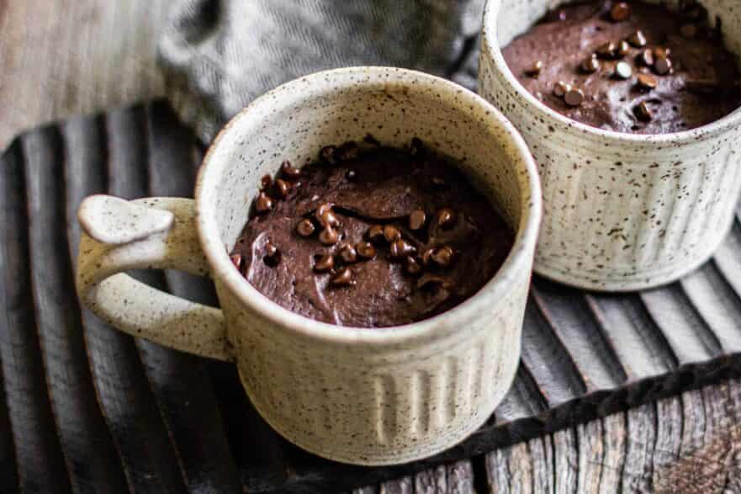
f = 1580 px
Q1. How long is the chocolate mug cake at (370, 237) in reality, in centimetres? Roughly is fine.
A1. 8cm

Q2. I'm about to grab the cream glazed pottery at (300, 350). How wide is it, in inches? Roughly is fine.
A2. 5in

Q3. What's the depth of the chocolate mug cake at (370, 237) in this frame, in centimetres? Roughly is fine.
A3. 43cm

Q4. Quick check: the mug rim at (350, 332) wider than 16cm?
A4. no

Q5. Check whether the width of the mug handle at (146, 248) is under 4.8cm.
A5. yes

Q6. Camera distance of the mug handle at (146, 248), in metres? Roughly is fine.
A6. 0.39m

